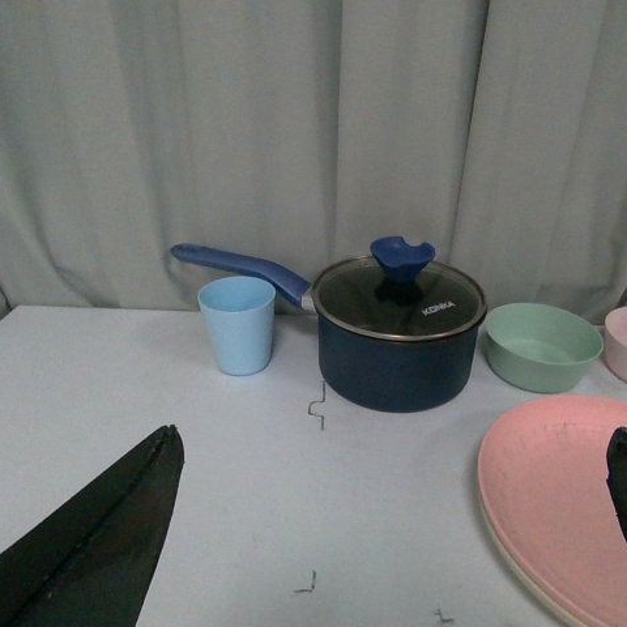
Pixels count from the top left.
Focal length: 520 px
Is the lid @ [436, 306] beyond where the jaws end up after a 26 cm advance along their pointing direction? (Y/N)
Y
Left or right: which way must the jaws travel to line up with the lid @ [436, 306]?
Should be right.
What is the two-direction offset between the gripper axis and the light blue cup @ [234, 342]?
You'd move 10.9 cm to the left and 20.6 cm down.
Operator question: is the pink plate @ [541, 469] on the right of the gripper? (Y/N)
Y
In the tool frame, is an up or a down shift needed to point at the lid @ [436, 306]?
To aim directly at the lid @ [436, 306], the end effector must shift, in its own frame, down.
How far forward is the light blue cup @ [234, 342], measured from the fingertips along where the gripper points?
That'd be 35.8 cm.
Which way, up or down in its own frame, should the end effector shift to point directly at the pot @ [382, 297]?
In the gripper's frame, pointing straight at the pot @ [382, 297] requires the gripper to move down.
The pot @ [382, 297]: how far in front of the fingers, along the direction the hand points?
The pot @ [382, 297] is 36.7 cm ahead.
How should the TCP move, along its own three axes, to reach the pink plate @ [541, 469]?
The hand-frame displacement from the fingertips to the pink plate @ [541, 469] is 16.0 cm to the right, 25.0 cm down and 23.1 cm forward.
